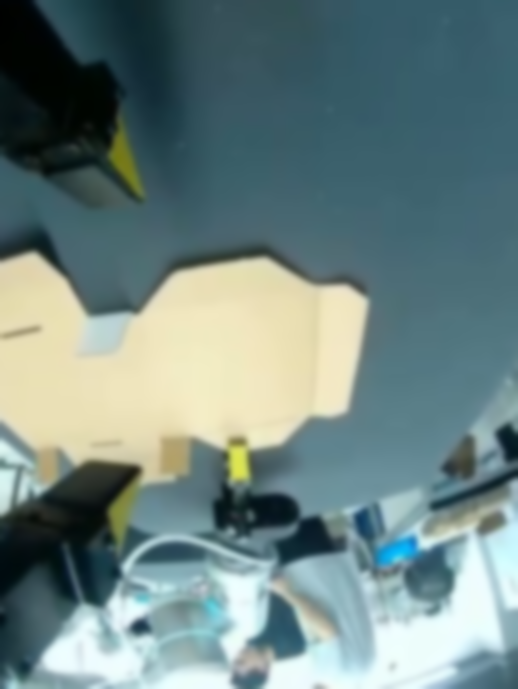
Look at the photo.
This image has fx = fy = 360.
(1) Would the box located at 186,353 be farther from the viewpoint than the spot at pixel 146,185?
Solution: yes
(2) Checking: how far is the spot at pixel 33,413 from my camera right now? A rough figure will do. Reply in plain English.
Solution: Approximately 34 cm.
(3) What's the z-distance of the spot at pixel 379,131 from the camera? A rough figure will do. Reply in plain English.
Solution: 18 cm or so.
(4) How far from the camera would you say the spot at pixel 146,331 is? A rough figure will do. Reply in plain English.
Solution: Approximately 28 cm.
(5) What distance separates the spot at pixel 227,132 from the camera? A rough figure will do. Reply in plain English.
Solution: Somewhere near 18 cm.
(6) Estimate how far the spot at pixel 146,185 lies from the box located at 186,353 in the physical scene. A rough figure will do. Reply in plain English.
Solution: It's about 15 cm.
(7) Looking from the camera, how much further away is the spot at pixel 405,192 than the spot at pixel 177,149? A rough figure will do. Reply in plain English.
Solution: Roughly 4 cm.
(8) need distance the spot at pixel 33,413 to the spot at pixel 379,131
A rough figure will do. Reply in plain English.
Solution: Estimated: 42 cm.
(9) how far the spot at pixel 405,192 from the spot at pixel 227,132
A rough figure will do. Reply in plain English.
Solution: ~13 cm
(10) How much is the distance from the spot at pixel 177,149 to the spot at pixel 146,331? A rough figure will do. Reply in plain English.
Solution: It's about 15 cm.
